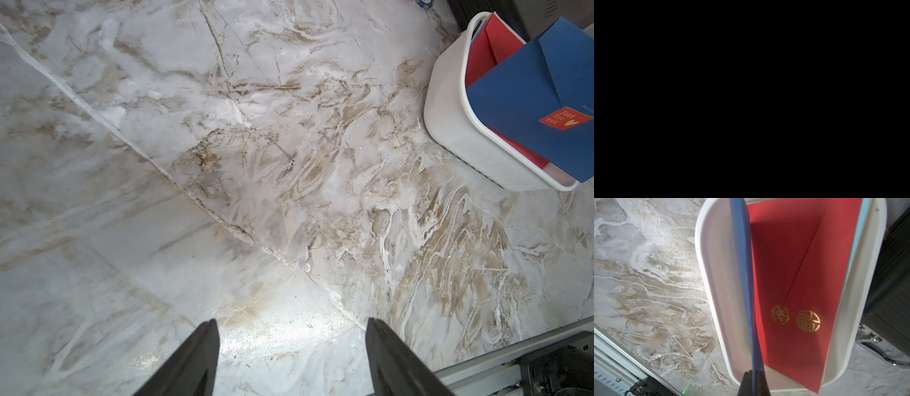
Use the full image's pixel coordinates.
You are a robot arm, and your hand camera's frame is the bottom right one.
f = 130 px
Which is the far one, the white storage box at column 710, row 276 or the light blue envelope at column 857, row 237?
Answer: The white storage box.
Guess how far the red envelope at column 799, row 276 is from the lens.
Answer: About 12.9 centimetres.
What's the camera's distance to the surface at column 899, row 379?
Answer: About 27.6 centimetres.
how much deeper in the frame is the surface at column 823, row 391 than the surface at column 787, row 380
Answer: About 10.5 centimetres.
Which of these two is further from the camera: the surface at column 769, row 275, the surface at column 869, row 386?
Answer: The surface at column 869, row 386.
